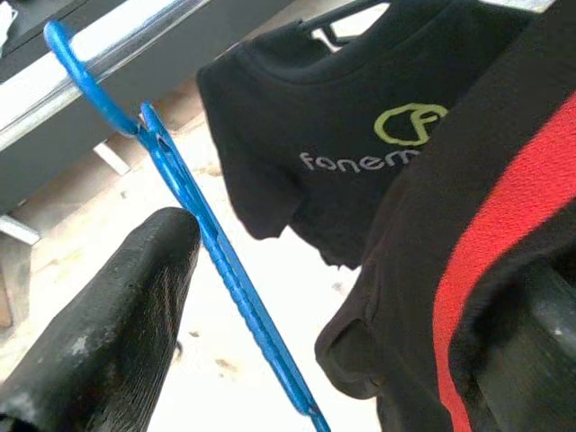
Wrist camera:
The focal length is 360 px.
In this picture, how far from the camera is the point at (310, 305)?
It's 885mm away.
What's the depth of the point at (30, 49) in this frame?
Somewhere near 818mm.
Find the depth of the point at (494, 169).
I'd estimate 78mm.
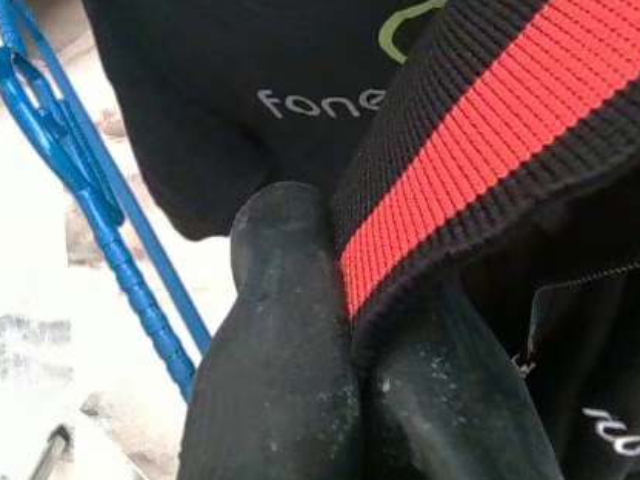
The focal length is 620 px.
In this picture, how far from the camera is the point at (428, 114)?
It's 67mm away.
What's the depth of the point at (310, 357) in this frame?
Somewhere near 59mm.
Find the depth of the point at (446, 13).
I'd estimate 68mm.
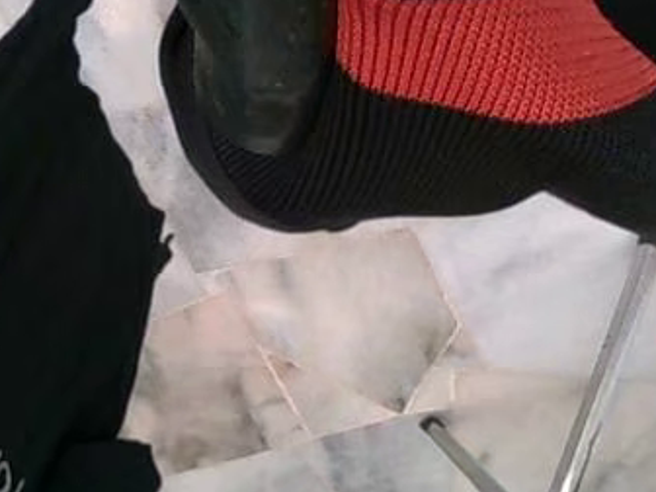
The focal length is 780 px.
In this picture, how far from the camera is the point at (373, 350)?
It's 1166mm away.
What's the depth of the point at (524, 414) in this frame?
Somewhere near 1172mm.
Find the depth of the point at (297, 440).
I'd estimate 1320mm.
